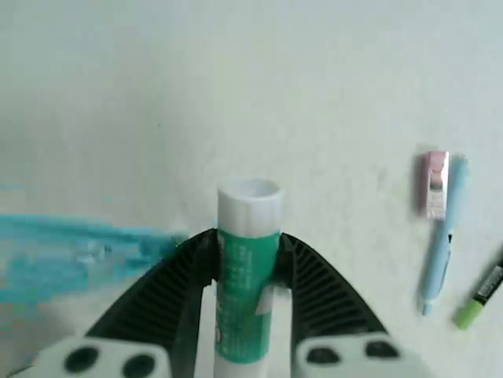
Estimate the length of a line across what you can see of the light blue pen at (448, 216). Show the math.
Physical size ≈ 13.7 cm
Edges: (426, 315), (462, 157)
Size in the image = √((462 − 426)² + (315 − 157)²) = 162 px
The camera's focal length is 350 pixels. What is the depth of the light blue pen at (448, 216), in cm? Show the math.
Distance from the camera = focal length × physical size / size in the image = 350 × 13.7 / 162 = 29.6 cm
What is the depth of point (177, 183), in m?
0.328
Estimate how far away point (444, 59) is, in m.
0.323
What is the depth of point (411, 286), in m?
0.298
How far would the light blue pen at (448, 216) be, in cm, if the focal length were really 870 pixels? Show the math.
Distance from the camera = focal length × physical size / size in the image = 870 × 13.7 / 162 = 73.6 cm
